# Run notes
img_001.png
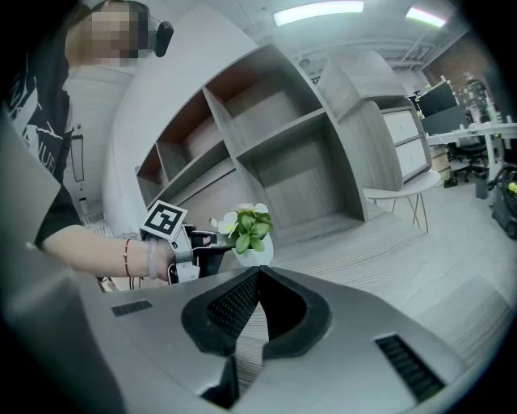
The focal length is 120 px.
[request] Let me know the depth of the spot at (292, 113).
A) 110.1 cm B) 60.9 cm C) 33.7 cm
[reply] C
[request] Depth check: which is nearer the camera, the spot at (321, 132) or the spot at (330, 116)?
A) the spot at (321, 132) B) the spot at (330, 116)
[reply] B
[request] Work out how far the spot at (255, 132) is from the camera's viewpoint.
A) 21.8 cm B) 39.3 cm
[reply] B
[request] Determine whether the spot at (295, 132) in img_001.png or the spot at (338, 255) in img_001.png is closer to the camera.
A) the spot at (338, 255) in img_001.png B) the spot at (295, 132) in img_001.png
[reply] A
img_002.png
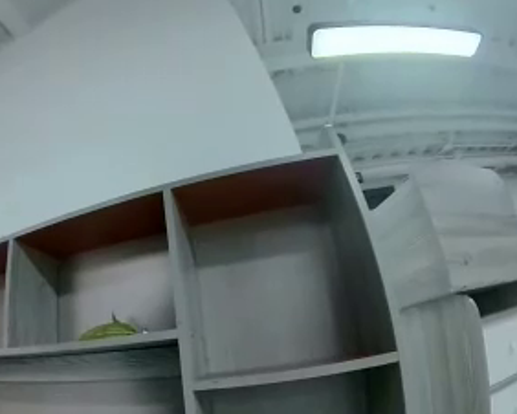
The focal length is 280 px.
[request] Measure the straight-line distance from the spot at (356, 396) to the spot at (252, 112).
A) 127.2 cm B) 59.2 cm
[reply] B
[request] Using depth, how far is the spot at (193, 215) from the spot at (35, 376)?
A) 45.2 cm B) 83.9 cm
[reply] A
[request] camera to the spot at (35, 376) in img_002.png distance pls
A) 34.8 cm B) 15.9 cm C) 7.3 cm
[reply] A
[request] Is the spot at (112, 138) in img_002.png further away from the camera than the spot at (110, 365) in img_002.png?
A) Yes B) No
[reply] A
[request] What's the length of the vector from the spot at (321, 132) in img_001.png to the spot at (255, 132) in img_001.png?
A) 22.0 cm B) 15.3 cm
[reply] A
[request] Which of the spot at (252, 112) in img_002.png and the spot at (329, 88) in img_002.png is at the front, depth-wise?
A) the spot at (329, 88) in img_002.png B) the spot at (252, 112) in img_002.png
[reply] B
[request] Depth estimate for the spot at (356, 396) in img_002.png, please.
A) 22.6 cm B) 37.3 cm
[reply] B
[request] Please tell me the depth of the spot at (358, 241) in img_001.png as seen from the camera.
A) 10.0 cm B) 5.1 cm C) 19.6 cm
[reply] C
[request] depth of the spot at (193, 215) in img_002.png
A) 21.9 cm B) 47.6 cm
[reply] B
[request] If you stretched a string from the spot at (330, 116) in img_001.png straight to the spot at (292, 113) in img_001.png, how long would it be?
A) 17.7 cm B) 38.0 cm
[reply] A
